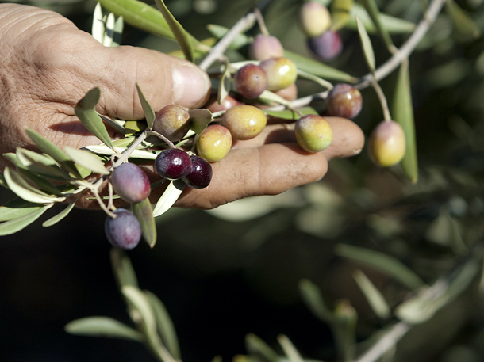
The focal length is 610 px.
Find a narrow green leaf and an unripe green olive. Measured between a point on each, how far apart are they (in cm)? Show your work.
Narrow green leaf: at (406, 120), depth ≈ 24.4 cm
Unripe green olive: at (387, 143), depth ≈ 23.1 cm
Difference in the image plane ≈ 1.5 cm
Depth difference = 24.4 − 23.1 = 1.3 cm
Distance = √(difference in the image plane² + depth difference²) = √(1.5² + 1.3²) = 2.0 cm
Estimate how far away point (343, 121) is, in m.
0.226
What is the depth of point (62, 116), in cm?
21.4
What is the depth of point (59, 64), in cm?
20.2
